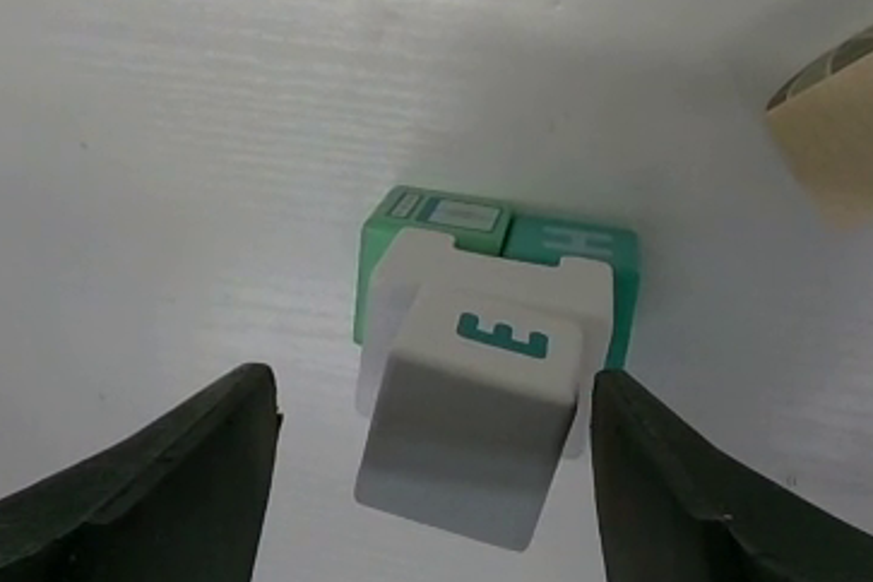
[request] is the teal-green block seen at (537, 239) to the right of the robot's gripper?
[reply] Yes.
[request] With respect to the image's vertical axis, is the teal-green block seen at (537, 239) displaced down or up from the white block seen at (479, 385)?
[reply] Up.
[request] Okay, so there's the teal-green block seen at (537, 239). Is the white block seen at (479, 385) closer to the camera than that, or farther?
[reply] Closer.
